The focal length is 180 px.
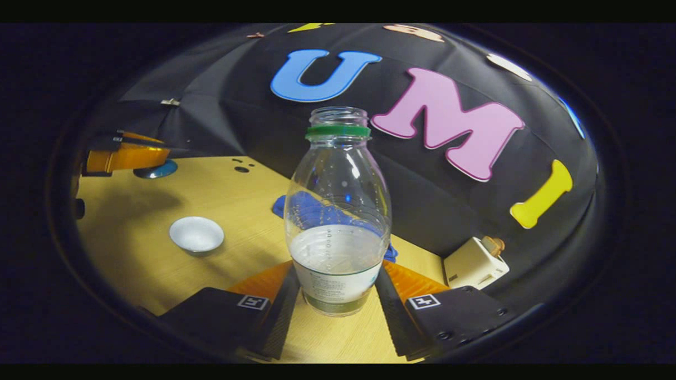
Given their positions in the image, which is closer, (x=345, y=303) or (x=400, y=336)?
(x=400, y=336)

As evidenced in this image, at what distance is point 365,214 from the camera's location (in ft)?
0.296

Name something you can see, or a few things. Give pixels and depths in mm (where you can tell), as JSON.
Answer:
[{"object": "white box", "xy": [474, 264]}, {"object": "white teacup", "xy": [196, 234], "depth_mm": 236}, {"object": "clear water bottle", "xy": [336, 215]}, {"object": "lid", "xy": [156, 170]}]

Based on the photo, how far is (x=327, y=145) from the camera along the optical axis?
0.092 meters

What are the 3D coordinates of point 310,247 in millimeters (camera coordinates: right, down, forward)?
(-15, 34, 92)

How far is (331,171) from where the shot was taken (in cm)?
9.0

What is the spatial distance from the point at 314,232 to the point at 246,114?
2.250ft

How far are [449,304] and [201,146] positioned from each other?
851mm

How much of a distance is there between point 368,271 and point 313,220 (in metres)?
0.050

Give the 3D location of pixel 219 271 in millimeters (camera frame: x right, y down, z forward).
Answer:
(-177, 131, 203)

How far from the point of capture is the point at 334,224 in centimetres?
8.8

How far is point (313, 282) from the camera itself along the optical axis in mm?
100

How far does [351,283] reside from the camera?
0.098 metres

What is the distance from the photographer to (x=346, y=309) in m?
0.111

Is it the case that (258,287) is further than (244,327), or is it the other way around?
(258,287)

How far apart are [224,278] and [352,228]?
234 mm

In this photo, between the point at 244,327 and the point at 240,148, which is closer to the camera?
the point at 244,327

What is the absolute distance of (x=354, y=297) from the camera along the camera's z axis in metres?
0.106
